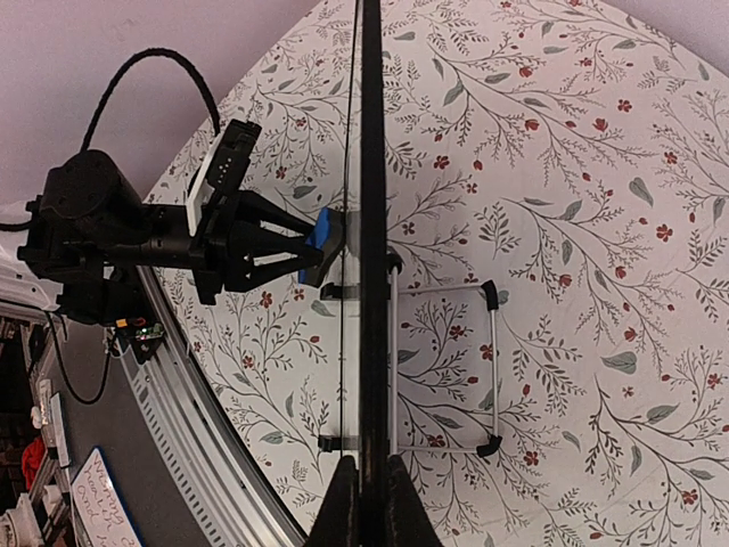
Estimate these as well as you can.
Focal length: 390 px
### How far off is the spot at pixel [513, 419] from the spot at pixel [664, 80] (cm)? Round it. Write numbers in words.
Thirty-nine centimetres

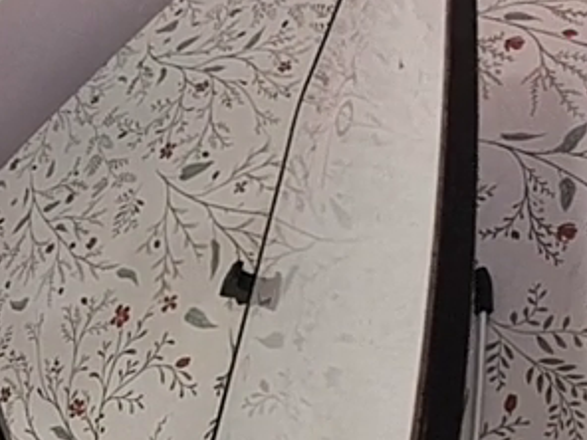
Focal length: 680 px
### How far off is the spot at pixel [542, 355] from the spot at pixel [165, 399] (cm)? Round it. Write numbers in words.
Twenty-four centimetres

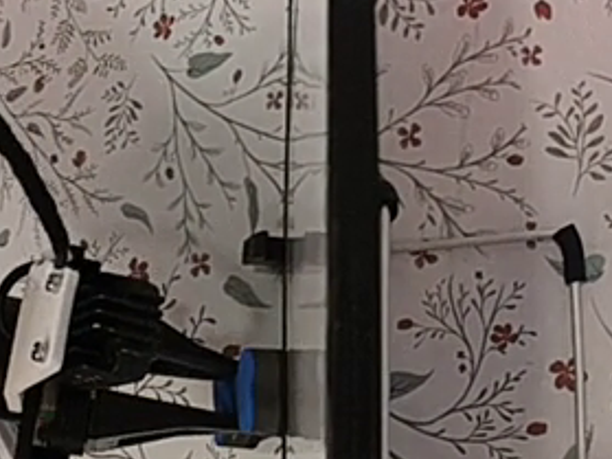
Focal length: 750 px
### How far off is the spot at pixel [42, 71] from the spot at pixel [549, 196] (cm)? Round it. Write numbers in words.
Thirty-seven centimetres

